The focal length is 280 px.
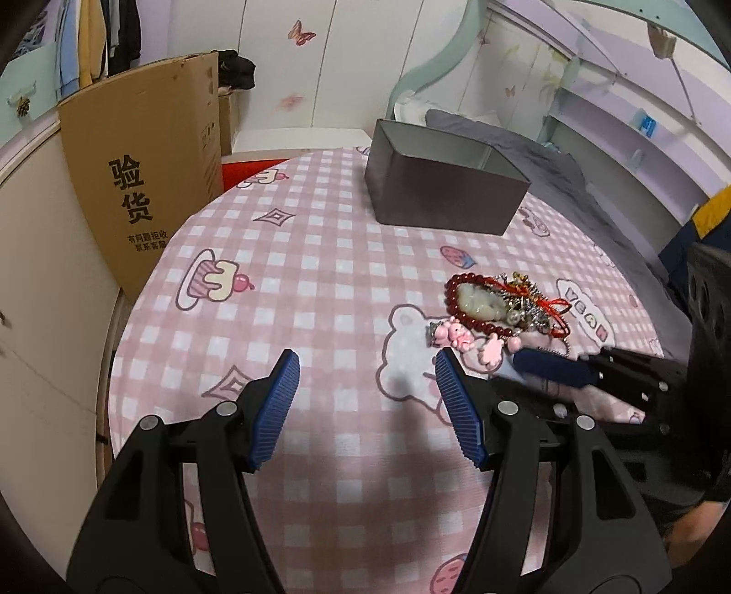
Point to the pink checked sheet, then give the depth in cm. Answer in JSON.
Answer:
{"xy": [319, 274], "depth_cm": 19.0}

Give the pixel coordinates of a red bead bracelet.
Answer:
(451, 295)

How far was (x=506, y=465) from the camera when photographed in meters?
0.051

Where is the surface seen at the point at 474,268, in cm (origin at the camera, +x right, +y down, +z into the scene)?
(9.0, -1.1, 22.6)

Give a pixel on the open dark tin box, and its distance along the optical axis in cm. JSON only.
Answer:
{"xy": [443, 182], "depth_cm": 21.5}

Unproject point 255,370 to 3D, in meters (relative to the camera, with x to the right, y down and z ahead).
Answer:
(-0.059, 0.047, 0.135)

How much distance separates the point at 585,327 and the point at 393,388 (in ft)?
0.662

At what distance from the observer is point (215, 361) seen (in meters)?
0.133

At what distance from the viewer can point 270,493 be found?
0.312 ft

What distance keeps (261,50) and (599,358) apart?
4.712ft

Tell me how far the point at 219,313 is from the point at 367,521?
5.48 inches

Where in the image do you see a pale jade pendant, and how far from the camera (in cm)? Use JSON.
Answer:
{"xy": [480, 299], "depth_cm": 19.5}

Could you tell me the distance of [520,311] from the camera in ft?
0.621

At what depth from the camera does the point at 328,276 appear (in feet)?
0.623

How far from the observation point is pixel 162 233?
68.3 cm

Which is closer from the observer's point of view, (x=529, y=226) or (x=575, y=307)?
(x=575, y=307)

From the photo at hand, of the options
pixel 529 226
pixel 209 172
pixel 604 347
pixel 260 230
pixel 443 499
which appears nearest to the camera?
pixel 443 499

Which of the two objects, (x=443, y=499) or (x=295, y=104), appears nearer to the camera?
(x=443, y=499)

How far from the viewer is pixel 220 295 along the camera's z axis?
0.161 meters

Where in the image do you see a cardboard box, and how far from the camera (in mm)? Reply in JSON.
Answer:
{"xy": [142, 177], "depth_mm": 536}

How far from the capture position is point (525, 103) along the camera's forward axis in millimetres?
1325
